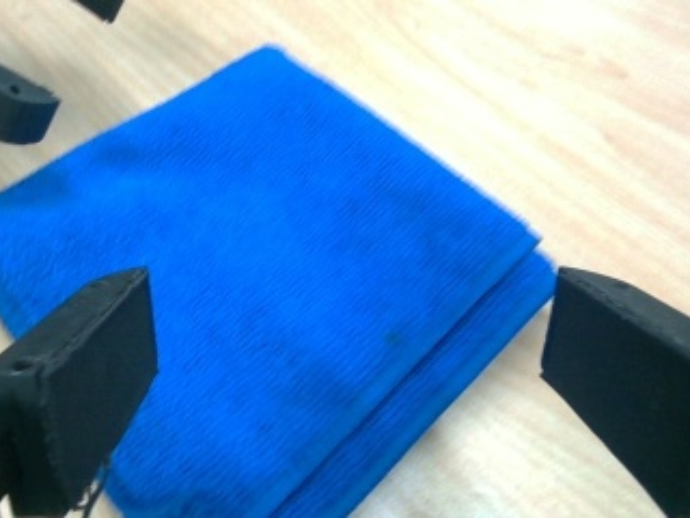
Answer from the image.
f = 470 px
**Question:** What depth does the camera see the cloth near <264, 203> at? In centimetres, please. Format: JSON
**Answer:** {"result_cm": 16.4}

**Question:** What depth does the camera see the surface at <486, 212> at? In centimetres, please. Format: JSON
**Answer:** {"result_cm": 15.9}

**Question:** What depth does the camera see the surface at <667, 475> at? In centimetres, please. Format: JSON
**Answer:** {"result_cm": 7.0}

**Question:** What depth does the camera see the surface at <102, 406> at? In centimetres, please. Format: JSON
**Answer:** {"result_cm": 7.0}

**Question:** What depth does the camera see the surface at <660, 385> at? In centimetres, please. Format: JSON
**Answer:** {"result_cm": 7.0}

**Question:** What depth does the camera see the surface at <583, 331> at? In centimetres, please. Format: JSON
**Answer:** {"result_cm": 8.5}

